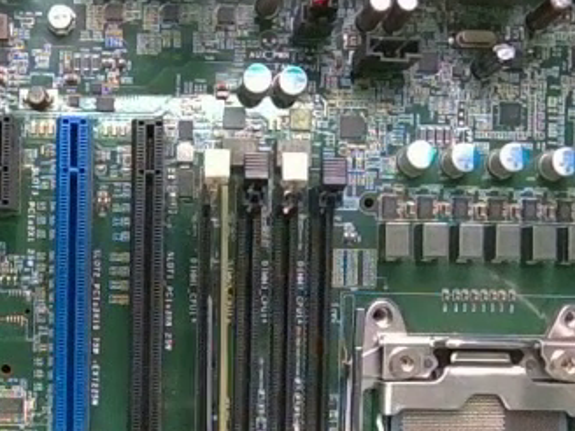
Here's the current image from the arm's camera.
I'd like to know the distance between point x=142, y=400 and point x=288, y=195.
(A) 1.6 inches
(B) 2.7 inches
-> (B)
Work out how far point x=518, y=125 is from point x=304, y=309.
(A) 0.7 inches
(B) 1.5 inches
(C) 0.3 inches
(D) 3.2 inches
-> (D)
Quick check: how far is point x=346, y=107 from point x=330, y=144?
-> 0.5 inches
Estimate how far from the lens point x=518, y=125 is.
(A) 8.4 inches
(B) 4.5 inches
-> (A)
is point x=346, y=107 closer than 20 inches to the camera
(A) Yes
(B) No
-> (A)
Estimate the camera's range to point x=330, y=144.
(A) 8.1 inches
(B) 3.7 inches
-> (A)
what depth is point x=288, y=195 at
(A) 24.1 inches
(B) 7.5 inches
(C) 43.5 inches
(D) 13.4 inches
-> (B)
